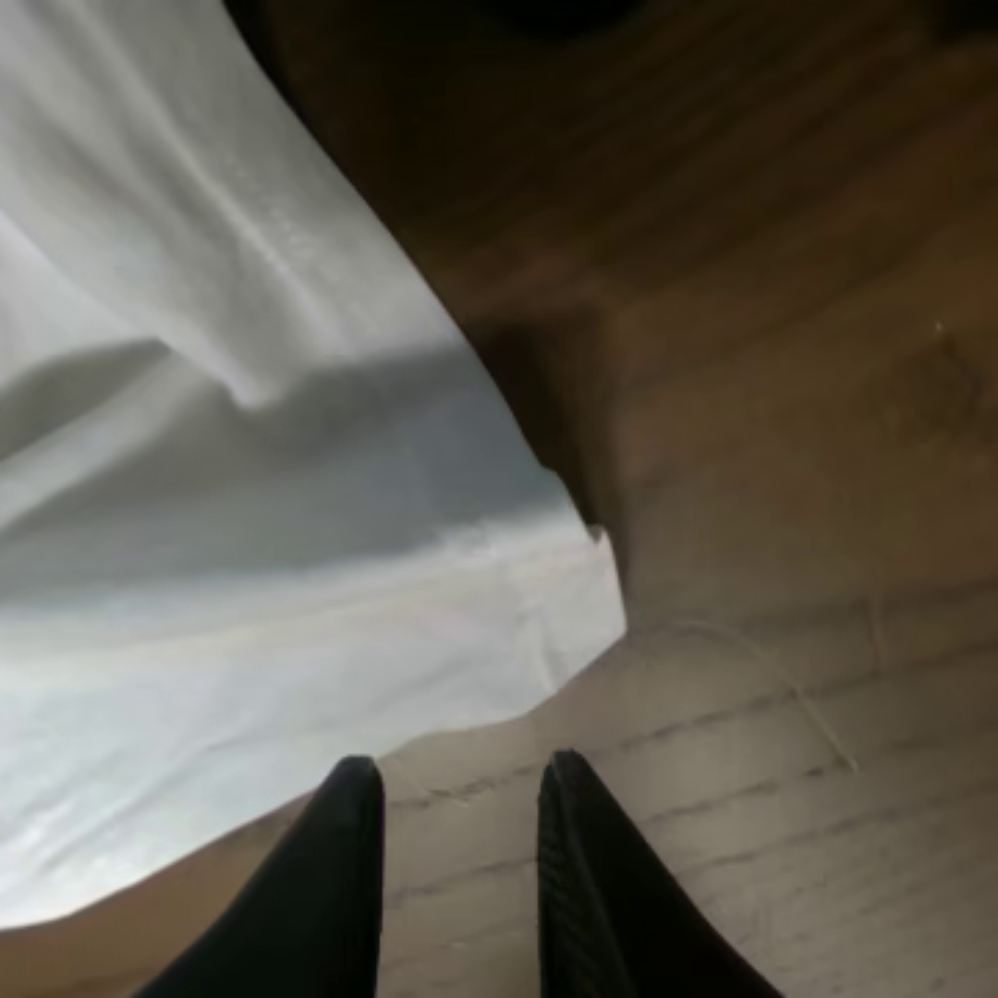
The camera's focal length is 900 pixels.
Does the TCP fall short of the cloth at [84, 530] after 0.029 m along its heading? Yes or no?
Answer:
Yes.
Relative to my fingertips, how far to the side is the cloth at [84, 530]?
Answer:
64 mm left, approximately.
